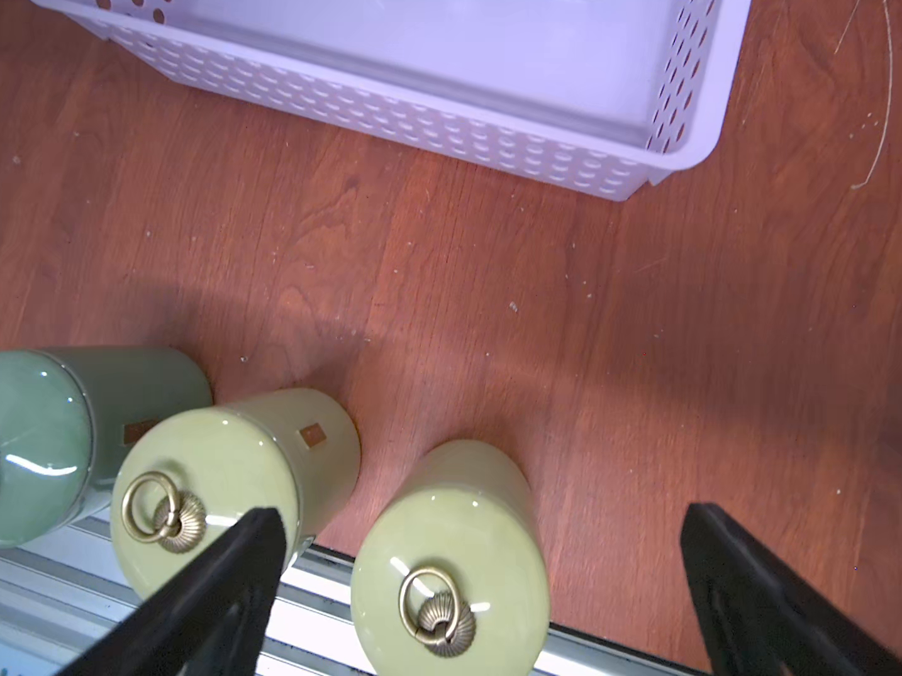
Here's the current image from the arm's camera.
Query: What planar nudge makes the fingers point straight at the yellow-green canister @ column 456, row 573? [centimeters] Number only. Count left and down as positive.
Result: [1.1, 6.4]
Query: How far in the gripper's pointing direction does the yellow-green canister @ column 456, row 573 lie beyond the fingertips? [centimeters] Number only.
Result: 3.1
